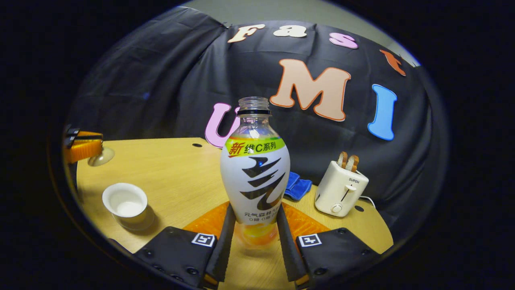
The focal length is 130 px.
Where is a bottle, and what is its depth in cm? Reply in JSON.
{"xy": [254, 162], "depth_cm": 8.3}
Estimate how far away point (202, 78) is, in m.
0.712
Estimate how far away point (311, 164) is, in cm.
57.8
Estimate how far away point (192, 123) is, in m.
0.781
